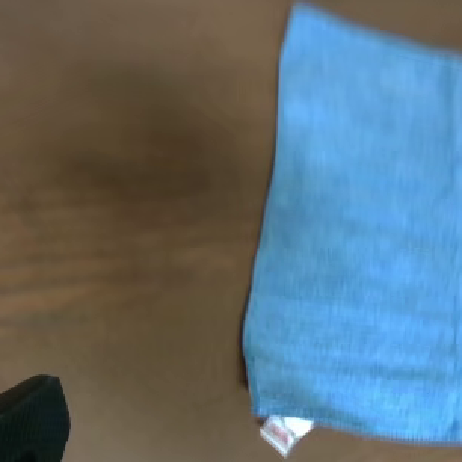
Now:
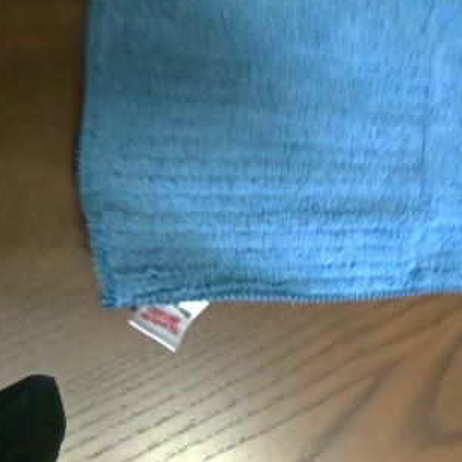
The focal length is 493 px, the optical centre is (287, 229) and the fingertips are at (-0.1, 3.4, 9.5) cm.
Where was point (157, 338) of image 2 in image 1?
[275, 444]
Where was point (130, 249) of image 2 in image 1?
[268, 382]
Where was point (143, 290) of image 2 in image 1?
[274, 406]
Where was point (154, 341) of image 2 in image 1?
[273, 447]
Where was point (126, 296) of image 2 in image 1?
[264, 407]
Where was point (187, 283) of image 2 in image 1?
[299, 406]
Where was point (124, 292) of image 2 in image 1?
[263, 404]
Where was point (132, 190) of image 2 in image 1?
[270, 347]
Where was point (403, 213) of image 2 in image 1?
[442, 380]
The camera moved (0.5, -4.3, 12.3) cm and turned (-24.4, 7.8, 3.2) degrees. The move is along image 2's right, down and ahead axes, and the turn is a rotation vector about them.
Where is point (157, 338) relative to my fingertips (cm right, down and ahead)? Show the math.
Match in image 1: (275, 444)
Lens distortion: small
Without the rotation = (275, 444) rotated by (24.4, -7.8, -3.2) degrees = (216, 225)
Disparity in y = 225 − 338 = -113 px
Pixels from centre = 225 − 229 = -4 px
Depth = (focal length × move down − pixels from centre × move ahead) / disparity = (493 × (-4.3) − (-4) × 12.3) / (-113) = (-2119.9 − (-49.2)) / (-113) = -2070.7 / (-113) = 18.3 cm
Right of the camera = (x − centre x) × depth / focal length = (157 − 287) × 18.3 / 493 = -4.8 cm
Down from the camera = (y − centre y) × depth / focal length = (338 − 229) × 18.3 / 493 = 4.0 cm
Offset = (right, down, depth) − fingertips = (-4.8, 4.0, 18.3) − (-0.1, 3.4, 9.5) = (-4.7, 0.6, 8.8) cm
Is that point where the fingertips would close? no
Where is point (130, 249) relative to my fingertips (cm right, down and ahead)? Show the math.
Match in image 1: (268, 382)
Lens distortion: small
Without the rotation = (268, 382) rotated by (24.4, -7.8, -3.2) degrees = (204, 170)
Disparity in y = 170 − 249 = -79 px
Pixels from centre = 170 − 229 = -59 px
Depth = (focal length × move down − pixels from centre × move ahead) / disparity = (493 × (-4.3) − (-59) × 12.3) / (-79) = (-2119.9 − (-725.7)) / (-79) = -1394.2 / (-79) = 17.6 cm
Right of the camera = (x − centre x) × depth / focal length = (130 − 287) × 17.6 / 493 = -5.6 cm
Down from the camera = (y − centre y) × depth / focal length = (249 − 229) × 17.6 / 493 = 0.7 cm
Offset = (right, down, depth) − fingertips = (-5.6, 0.7, 17.6) − (-0.1, 3.4, 9.5) = (-5.5, -2.7, 8.1) cm
Is that point where the fingertips would close? no
